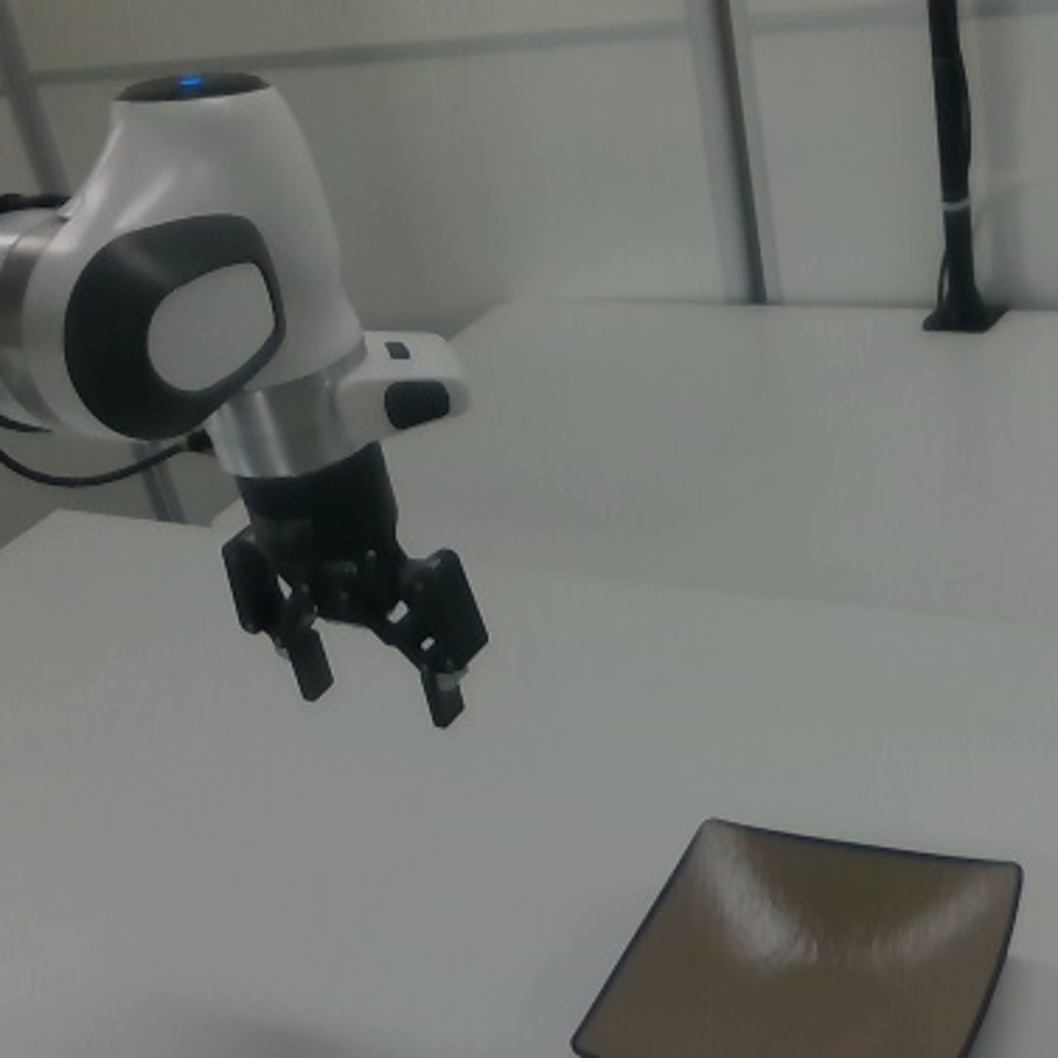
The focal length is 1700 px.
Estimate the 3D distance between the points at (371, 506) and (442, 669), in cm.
9.7
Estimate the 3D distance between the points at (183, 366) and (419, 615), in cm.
22.3
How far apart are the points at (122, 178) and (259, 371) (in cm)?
10.8
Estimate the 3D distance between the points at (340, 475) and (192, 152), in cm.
17.3
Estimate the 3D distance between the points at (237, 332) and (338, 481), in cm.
12.0
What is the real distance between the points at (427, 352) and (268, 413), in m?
0.091
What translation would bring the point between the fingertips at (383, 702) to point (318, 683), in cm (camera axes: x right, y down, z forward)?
-3.9, -1.1, 1.7
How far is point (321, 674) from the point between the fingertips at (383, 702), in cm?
4.5
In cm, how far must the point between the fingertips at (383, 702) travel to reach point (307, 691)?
4.6
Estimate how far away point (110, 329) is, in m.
0.697
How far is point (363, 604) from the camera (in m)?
0.886
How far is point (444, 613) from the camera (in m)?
0.872
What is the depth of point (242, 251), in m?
0.738
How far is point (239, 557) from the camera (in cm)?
92.2
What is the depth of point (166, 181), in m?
0.726
